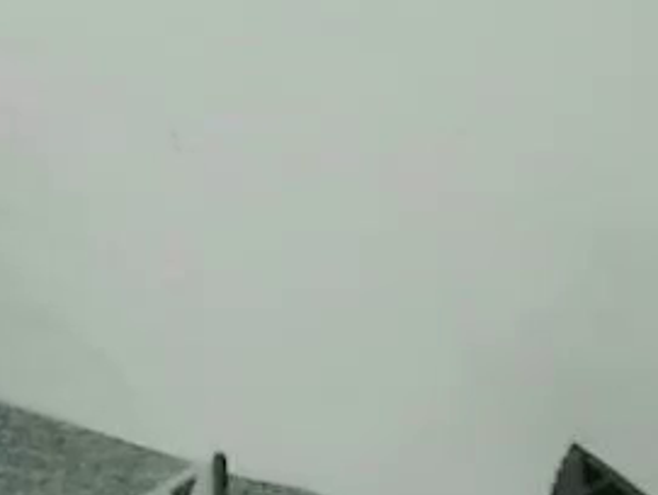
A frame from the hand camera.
<question>Checking: how far is pixel x=399, y=321 from my camera right now? (Unit: centimetres) Leave out the unit.</question>
<answer>48.9</answer>
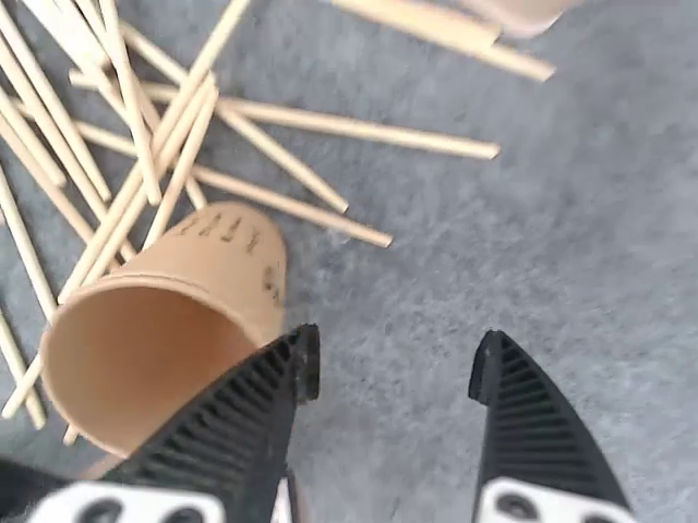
<question>Checking: how far is pixel x=206, y=240 from my camera right now? (Unit: centimetres) Leave out the unit.</question>
<answer>17.6</answer>
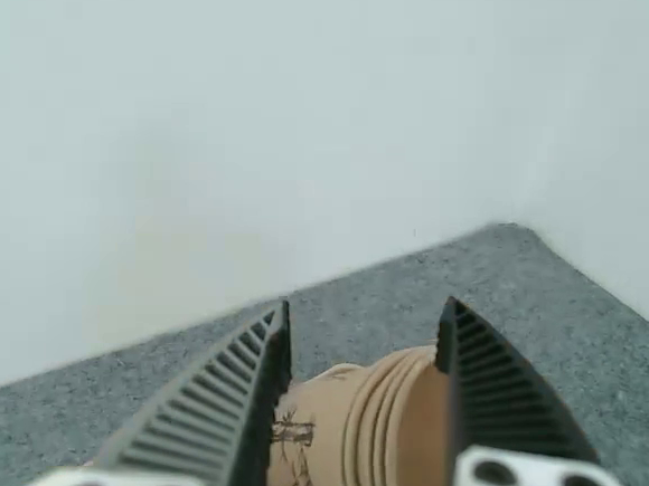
<question>Checking: how far is pixel x=386, y=34 from my camera right now? (Unit: centimetres) Leave out the unit.</question>
<answer>41.9</answer>
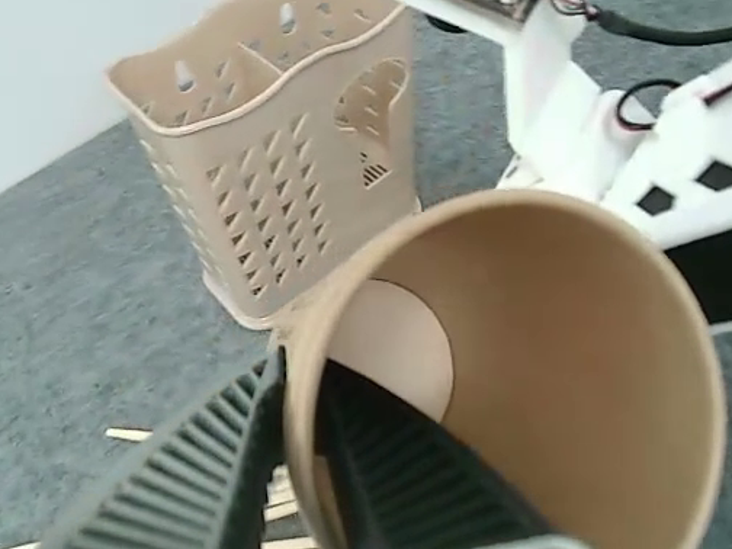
<question>Checking: how far is pixel x=330, y=57 from my camera right now? (Unit: centimetres) Leave out the unit.</question>
<answer>29.8</answer>
